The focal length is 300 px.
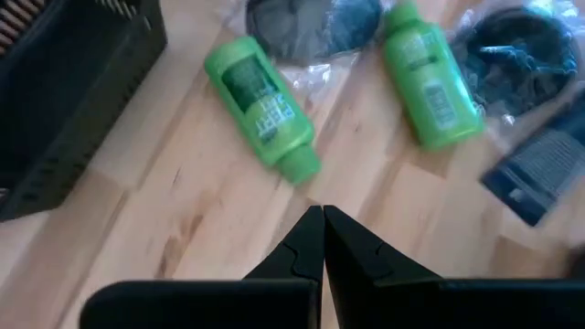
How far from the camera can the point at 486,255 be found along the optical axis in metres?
0.187

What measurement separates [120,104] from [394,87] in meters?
0.182

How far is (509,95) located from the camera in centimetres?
20.3

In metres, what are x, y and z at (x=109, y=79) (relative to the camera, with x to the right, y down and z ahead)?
(-0.103, -0.046, 0.159)

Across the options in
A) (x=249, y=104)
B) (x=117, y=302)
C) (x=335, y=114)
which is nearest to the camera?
(x=117, y=302)

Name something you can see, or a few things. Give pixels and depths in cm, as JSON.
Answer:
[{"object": "blue-black packet", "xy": [536, 169], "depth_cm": 19.0}]

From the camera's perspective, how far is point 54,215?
18.3 cm

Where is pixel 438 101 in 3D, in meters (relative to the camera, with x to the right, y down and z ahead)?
(0.086, -0.038, 0.181)

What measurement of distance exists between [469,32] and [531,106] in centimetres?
6.8

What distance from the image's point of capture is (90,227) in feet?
0.598

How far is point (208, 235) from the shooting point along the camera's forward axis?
0.184 m

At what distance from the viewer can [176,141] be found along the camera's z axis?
196 mm

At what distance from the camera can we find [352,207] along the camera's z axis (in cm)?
19.0

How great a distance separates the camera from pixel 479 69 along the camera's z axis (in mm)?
205

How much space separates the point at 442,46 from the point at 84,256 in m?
0.259

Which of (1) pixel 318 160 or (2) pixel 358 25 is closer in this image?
(1) pixel 318 160

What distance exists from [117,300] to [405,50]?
0.658 ft

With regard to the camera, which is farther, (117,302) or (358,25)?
(358,25)
